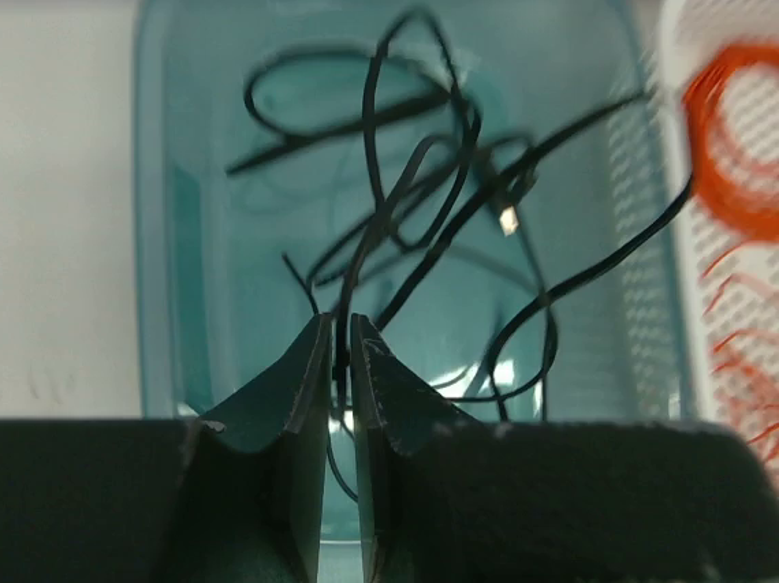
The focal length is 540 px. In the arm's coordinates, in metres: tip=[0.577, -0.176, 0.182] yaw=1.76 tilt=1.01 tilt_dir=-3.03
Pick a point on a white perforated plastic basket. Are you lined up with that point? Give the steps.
White perforated plastic basket: at (722, 0)
Where the gripper would land if lowered straight down: (307, 329)
Error right in the image ≈ 0.253 m
Error up in the image ≈ 0.202 m
Image right, in the arm's axes = (cos(yaw), sin(yaw)) = (cos(1.76), sin(1.76)) = (-0.188, 0.982)
Image up, in the arm's axes = (-sin(yaw), cos(yaw)) = (-0.982, -0.188)
Move = error right · image right + error up · image up = 0.253 · (-0.188, 0.982) + 0.202 · (-0.982, -0.188) = (-0.246, 0.210) m
New position = tip + move = (0.577, -0.176) + (-0.246, 0.210) = (0.331, 0.034) m
Distance to move = √((-0.246)² + 0.210²) = 0.323 m
Lined up (within 0.02 m)? 0.323 ≥ 0.02, so no
